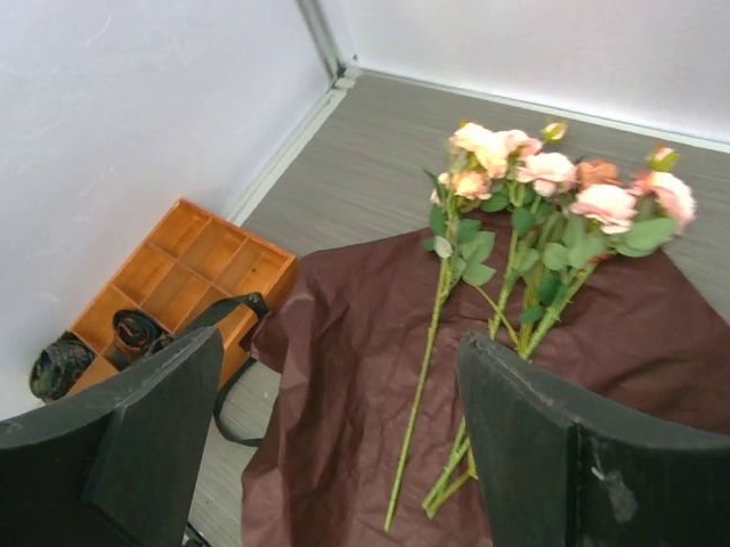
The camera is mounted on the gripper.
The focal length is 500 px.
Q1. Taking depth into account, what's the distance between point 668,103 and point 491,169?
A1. 23.3 centimeters

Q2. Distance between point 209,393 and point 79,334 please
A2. 68.0 centimeters

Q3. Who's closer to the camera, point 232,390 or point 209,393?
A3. point 209,393

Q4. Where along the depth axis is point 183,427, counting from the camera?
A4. 11.3 centimeters

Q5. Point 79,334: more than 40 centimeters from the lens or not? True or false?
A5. true

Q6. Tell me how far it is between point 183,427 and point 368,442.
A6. 46.0 centimeters

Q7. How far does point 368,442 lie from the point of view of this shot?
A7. 54.5 centimeters

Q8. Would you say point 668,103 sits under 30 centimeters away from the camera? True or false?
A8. false

